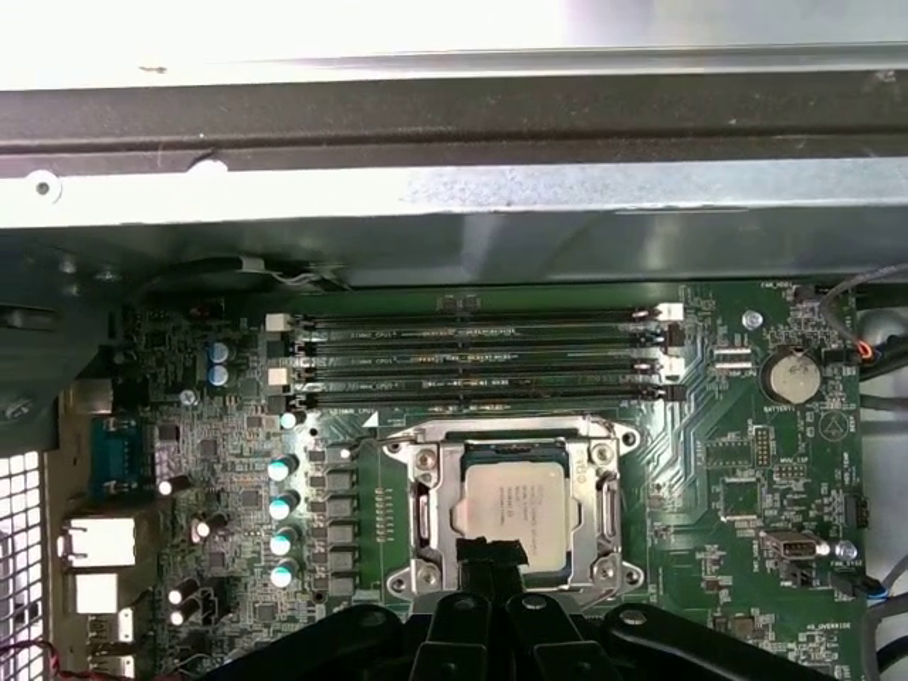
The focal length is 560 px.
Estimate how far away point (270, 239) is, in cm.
15.1
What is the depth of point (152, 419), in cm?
22.5
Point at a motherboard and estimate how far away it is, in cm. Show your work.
Pixel: (657, 433)
Opposite edges: (94, 475), (860, 480)
Size in pixels = √((860 - 94)² + (480 - 475)²) = 766 px
True size ≈ 30.4 cm
Depth = focal length × true size / size in pixels = 560 × 30.4 / 766 = 22.2 cm
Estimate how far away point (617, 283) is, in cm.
22.0
